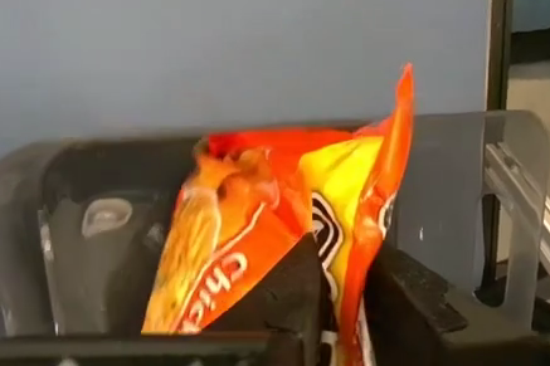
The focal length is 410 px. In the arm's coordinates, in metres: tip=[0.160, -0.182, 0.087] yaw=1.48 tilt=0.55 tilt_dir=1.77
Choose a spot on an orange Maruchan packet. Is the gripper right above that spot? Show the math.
Orange Maruchan packet: at (347, 162)
Where the gripper would land: (229, 187)
Offset right in the picture ≈ -0.004 m
Offset up in the picture ≈ 0.025 m
Picture right, in the arm's axes = (cos(yaw), sin(yaw)) = (cos(1.48), sin(1.48)) = (0.091, 0.996)
Picture up, in the arm's axes = (-sin(yaw), cos(yaw)) = (-0.996, 0.091)
Move = offset right * picture right + offset up * picture up = -0.004 * (0.091, 0.996) + 0.025 * (-0.996, 0.091) = (-0.025, -0.002) m
New position = tip + move = (0.160, -0.182) + (-0.025, -0.002) = (0.135, -0.184) m
Length of the move = sqrt((-0.025)^2 + (-0.002)^2) = 0.025 m
Lined up (within 0.02 m)? 0.025 >= 0.02, so no
